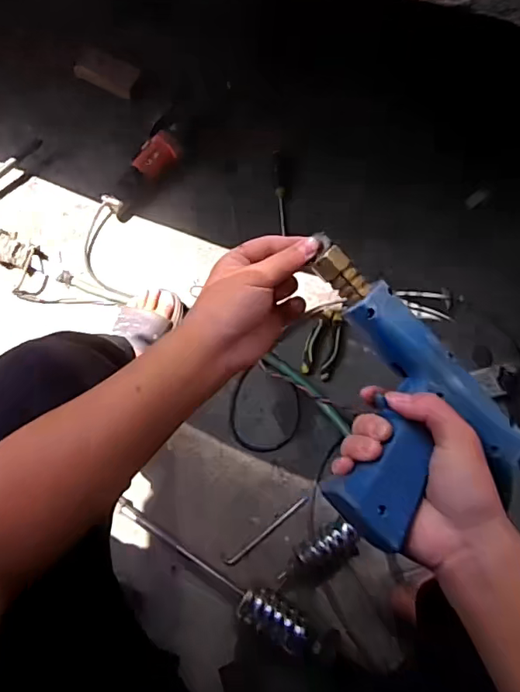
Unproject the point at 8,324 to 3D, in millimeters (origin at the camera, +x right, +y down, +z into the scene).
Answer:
(-491, -43, 934)

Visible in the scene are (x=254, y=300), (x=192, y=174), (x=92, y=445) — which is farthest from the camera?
(x=192, y=174)

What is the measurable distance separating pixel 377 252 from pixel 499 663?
85.6 centimetres

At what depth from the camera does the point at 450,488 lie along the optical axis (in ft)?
1.268

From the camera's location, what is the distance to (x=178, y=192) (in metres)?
1.020

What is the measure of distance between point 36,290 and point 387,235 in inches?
29.04

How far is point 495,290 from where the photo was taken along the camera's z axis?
3.539ft

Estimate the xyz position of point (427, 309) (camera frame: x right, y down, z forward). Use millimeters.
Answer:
(316, -77, 1028)

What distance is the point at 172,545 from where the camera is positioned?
0.873 meters

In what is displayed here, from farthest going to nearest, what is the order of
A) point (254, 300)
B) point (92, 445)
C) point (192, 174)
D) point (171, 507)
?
point (192, 174), point (171, 507), point (254, 300), point (92, 445)

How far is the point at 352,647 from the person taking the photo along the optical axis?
0.835 m

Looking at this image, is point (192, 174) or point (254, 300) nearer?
point (254, 300)

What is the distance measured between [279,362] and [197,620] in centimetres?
43.1

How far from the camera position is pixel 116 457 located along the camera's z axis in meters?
0.379

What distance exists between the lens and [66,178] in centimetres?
104.5

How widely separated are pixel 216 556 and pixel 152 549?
0.105 m

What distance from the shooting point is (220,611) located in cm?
83.7

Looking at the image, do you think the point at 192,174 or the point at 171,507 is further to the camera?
the point at 192,174

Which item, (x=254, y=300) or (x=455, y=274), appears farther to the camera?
(x=455, y=274)

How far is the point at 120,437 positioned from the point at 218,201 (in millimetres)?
759

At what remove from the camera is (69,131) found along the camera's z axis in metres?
1.075

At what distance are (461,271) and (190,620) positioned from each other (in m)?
0.818

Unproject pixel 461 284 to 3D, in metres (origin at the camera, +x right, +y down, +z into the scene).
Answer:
(0.406, -0.133, 1.098)
